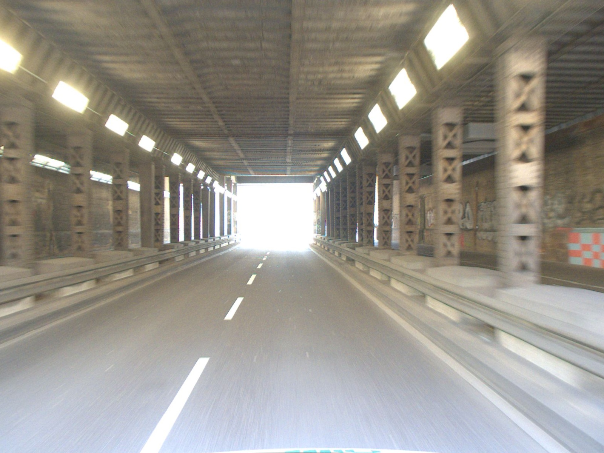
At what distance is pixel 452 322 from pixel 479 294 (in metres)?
1.03

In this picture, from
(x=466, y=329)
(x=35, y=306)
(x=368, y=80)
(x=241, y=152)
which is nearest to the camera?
(x=466, y=329)

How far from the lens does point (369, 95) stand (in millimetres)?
15708

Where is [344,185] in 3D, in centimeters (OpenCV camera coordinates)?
(208, -193, 3019)

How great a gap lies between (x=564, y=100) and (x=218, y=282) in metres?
11.5

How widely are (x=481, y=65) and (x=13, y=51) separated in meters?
7.53

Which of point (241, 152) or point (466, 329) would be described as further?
point (241, 152)

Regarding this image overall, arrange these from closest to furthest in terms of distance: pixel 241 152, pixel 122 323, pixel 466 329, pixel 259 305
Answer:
pixel 466 329 < pixel 122 323 < pixel 259 305 < pixel 241 152

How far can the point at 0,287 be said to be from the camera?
29.4ft

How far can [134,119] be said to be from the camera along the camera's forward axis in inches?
708

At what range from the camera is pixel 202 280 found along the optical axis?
1737cm

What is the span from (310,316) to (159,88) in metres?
7.60

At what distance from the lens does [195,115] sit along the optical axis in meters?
18.5

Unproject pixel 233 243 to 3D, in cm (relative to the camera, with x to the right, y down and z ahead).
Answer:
(-553, 128, 4903)

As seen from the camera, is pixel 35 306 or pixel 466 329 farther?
pixel 35 306

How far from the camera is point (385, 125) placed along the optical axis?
51.6 feet

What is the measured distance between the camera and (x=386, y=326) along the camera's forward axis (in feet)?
30.9

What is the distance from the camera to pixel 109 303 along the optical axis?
12.6m

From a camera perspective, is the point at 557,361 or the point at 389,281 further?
the point at 389,281

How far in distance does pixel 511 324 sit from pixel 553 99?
38.0 ft

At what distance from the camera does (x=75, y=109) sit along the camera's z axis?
13.4m

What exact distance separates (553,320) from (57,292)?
9362 mm

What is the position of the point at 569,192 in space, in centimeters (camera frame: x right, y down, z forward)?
(303, -37, 691)
